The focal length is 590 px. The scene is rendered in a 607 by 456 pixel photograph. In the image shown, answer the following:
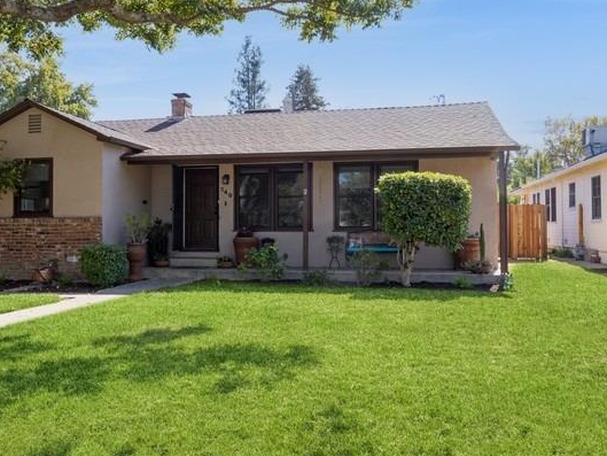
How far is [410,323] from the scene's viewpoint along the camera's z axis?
7370 millimetres

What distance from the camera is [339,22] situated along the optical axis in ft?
30.9

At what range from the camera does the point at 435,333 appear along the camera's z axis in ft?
22.3

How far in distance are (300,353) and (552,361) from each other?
91.2 inches

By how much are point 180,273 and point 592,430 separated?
1020 centimetres

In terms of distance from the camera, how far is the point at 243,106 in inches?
1834

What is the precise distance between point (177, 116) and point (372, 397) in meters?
13.8

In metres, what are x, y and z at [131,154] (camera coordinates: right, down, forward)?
(-4.03, -1.72, 13.37)

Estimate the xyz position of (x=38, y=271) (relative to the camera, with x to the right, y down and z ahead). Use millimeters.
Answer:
(-5690, 936, 12261)

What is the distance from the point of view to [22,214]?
42.4 feet

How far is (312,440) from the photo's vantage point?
12.3 feet

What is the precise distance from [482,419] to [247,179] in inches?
412

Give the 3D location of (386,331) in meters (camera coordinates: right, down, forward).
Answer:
(0.93, 1.18, 6.89)

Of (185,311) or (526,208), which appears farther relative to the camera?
(526,208)

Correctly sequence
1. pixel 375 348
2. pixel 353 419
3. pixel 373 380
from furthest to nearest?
pixel 375 348 → pixel 373 380 → pixel 353 419

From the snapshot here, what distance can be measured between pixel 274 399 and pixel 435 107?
12.2 metres

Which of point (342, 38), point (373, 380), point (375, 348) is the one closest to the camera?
point (373, 380)

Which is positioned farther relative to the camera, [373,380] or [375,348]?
[375,348]

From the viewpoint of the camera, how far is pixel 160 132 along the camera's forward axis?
15.3m

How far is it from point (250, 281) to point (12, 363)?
7032mm

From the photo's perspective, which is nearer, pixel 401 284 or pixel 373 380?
pixel 373 380

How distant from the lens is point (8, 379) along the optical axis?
486cm

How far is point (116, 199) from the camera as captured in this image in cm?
1291
